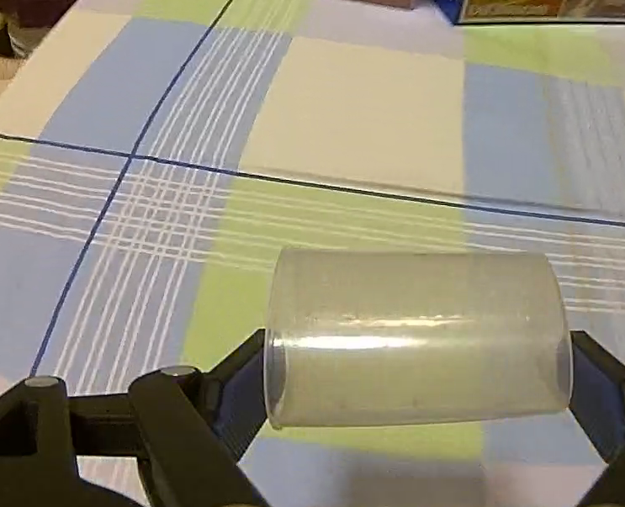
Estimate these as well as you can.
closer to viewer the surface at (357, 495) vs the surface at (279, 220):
The surface at (357, 495)
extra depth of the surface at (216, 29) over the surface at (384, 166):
10 cm
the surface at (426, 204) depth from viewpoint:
38 cm
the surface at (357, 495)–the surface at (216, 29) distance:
38 cm
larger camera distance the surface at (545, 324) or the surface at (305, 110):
The surface at (305, 110)
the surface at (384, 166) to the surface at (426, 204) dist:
4 cm
